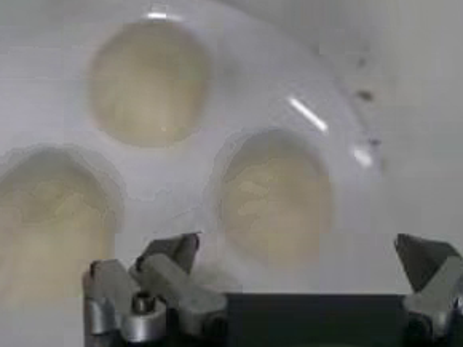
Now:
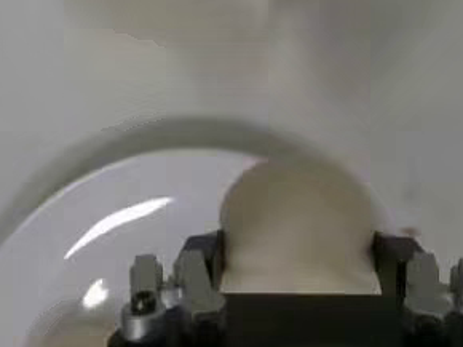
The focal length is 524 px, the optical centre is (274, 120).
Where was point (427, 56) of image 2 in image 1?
out of view
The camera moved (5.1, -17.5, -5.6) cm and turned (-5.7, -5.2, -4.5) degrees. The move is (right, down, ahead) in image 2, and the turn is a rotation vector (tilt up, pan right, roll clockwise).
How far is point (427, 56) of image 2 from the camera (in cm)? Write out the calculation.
Match in image 1: out of view, so can't triangulate
Depth by eye ≈ 48.1 cm
